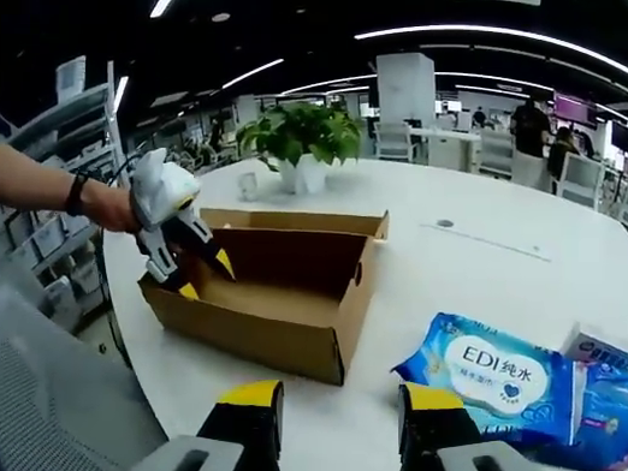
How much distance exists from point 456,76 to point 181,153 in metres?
6.769

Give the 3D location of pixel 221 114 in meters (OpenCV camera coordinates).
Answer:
(-2.302, -3.014, 5.497)

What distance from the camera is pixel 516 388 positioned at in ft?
0.436

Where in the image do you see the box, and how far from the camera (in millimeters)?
(262, 299), 354 millimeters

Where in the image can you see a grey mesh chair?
(40, 413)

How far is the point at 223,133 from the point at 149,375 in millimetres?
6343

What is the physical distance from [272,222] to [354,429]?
42.5 centimetres

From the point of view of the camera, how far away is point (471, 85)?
4544mm

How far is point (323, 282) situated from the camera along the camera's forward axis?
0.360 meters

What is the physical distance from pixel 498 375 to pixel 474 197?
630 mm

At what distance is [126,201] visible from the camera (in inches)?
9.46

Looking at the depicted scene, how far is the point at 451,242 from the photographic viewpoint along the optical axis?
1.424 ft

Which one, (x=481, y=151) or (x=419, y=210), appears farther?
(x=481, y=151)

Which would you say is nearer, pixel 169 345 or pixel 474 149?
pixel 169 345

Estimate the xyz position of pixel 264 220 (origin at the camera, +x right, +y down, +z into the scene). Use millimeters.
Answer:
(-107, -33, 539)

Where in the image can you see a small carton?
(602, 349)

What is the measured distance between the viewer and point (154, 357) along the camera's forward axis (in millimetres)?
273

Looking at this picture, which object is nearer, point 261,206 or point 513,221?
point 513,221

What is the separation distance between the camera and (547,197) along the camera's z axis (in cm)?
63.6

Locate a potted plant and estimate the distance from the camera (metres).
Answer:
(298, 137), 0.677 metres

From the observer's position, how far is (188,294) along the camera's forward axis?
27.9 cm
